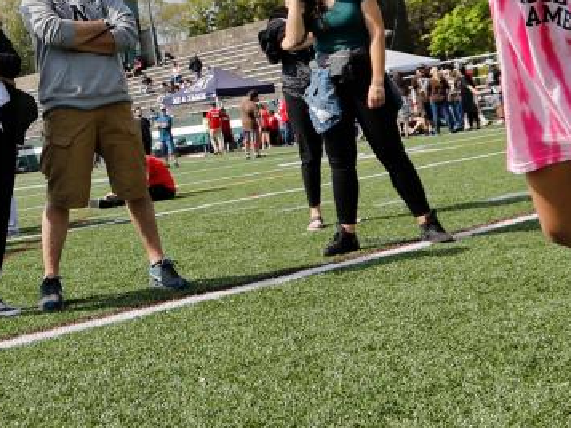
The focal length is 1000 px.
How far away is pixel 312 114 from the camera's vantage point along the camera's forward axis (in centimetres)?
679

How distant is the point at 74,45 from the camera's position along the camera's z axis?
5544mm

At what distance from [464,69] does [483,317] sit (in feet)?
91.3

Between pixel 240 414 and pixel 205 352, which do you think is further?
pixel 205 352

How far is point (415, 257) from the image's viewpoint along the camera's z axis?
19.5 feet

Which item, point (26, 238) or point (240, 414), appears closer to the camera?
point (240, 414)

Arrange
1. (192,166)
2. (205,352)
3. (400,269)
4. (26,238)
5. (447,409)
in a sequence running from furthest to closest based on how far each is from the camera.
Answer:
(192,166) → (26,238) → (400,269) → (205,352) → (447,409)

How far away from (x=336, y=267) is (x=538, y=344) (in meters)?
2.49

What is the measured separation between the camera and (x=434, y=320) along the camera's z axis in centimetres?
422

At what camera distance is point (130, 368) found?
4090mm

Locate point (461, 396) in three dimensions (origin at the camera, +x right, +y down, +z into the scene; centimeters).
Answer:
(54, 56, 311)

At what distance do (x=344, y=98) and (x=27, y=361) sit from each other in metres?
3.02

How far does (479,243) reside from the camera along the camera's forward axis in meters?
6.16

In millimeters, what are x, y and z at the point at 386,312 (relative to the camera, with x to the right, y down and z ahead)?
(451, 432, 4496)

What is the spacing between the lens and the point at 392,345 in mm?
3860

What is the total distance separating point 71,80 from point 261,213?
183 inches

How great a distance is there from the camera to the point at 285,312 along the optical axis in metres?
4.80

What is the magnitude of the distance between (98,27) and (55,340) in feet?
5.90

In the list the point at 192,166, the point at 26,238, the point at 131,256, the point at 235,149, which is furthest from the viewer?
the point at 235,149

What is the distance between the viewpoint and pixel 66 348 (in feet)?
15.2

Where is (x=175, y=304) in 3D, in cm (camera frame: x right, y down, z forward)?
(-59, 47, 547)

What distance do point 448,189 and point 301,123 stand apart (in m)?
2.49

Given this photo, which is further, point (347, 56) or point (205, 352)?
point (347, 56)
